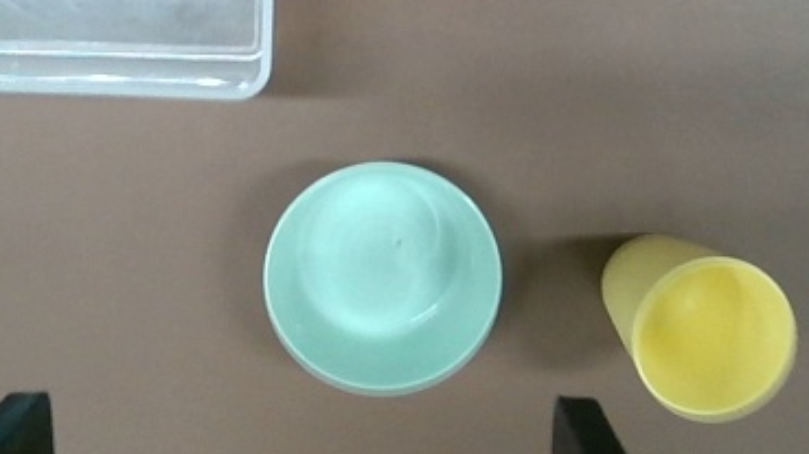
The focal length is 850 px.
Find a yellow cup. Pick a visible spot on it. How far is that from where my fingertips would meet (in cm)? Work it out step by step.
Where the fingertips would meet: pixel (302, 447), depth ~ 16.4 cm
Yellow cup: pixel (707, 325), depth ~ 43.2 cm
Forward = object depth - fingertip depth = 43.2 - 16.4 = 26.8 cm
Right of the fingertips ~ 19.0 cm
Down from the fingertips ~ 4.0 cm
Total distance = sqrt(forward**2 + right**2 + down**2) = sqrt(26.8**2 + 19.0**2 + 4.0**2) = 33.1 cm
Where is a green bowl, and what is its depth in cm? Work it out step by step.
Pixel: (384, 275)
Edges: (266, 278), (500, 278)
Size in pixels = 500 - 266 = 234 px
Real size ~ 11.9 cm
Distance from the camera = focal length * real size / size in pixels = 850 * 11.9 / 234 = 43.2 cm
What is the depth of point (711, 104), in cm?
45.4
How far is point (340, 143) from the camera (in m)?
0.455
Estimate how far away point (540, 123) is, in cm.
45.5
